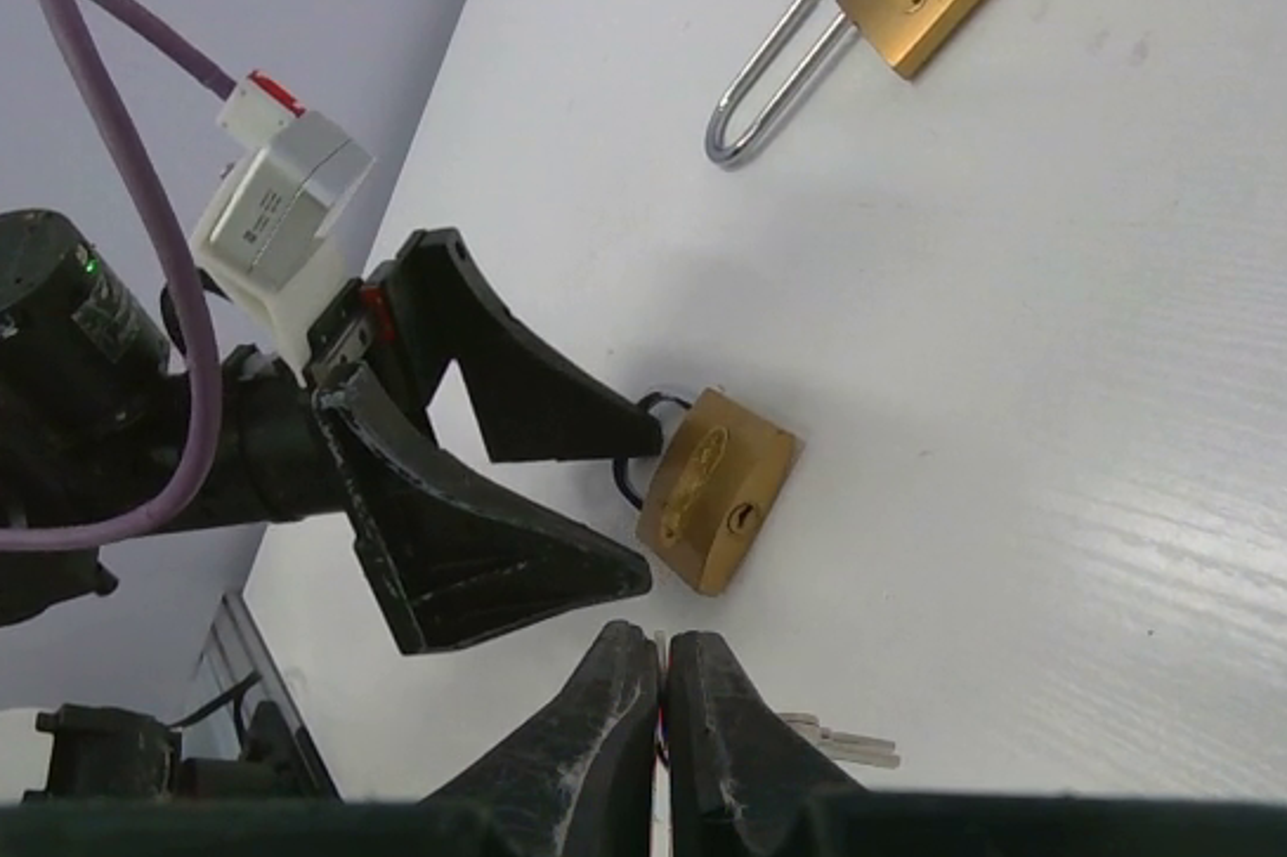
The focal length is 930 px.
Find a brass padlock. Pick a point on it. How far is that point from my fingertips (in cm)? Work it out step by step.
Where the fingertips would meet: pixel (665, 642), depth ≈ 14.9 cm
Brass padlock: pixel (726, 463), depth ≈ 33.7 cm
Ahead = object depth − fingertip depth = 33.7 − 14.9 = 18.8 cm
Right of the fingertips ≈ 1.9 cm
Down from the fingertips ≈ -4.1 cm
Straight-line distance = √(ahead² + right² + down²) = √(18.8² + 1.9² + (-4.1)²) = 19.3 cm
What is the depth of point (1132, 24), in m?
0.28
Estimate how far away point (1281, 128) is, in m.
0.24
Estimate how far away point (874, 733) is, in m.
0.28
